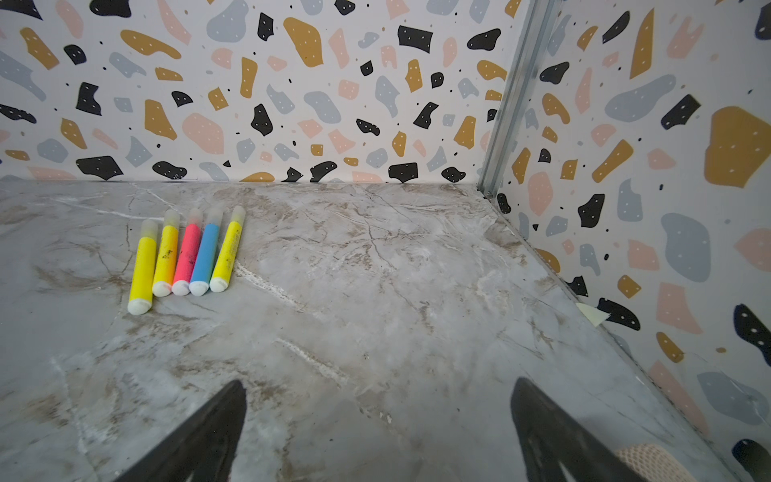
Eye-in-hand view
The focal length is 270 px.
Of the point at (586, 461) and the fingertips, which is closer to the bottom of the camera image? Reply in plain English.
The point at (586, 461) is nearer the bottom of the camera image than the fingertips.

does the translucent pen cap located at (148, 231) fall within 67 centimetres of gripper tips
Yes

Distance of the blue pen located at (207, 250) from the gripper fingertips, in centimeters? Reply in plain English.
I estimate 26.4 centimetres.

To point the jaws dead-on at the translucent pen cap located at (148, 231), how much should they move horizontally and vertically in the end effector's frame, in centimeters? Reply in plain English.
It's 25.7 centimetres left and 4.4 centimetres down in the gripper's frame.

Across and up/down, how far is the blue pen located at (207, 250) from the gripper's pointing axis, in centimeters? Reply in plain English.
The in-plane displacement from the gripper axis to the blue pen located at (207, 250) amounts to 17.8 centimetres left and 5.0 centimetres down.

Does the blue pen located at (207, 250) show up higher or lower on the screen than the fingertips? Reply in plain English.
The blue pen located at (207, 250) is higher in the picture.

